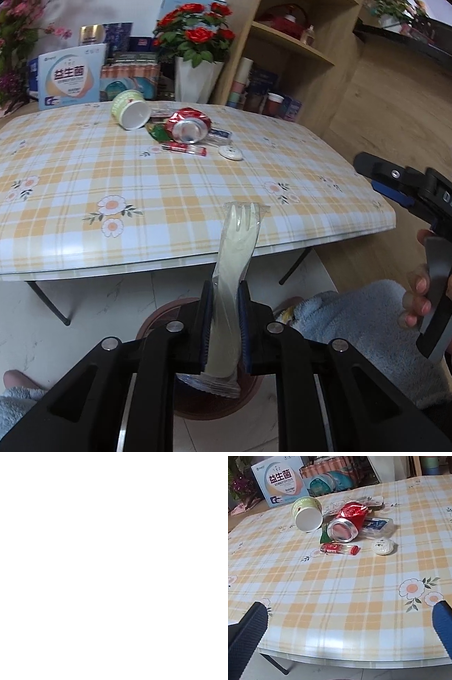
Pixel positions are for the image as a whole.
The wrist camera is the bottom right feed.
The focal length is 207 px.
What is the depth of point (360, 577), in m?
0.345
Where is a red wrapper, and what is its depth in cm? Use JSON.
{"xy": [340, 549], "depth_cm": 41.9}
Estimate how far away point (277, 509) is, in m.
0.816
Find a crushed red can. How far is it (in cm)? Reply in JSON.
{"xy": [347, 523], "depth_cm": 40.7}
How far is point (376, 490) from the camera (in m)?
0.659
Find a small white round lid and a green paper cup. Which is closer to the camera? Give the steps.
Small white round lid: pixel (383, 546), depth ≈ 37.5 cm
Green paper cup: pixel (307, 515), depth ≈ 50.7 cm
Comparison: 37.5 < 50.7
Closer: small white round lid
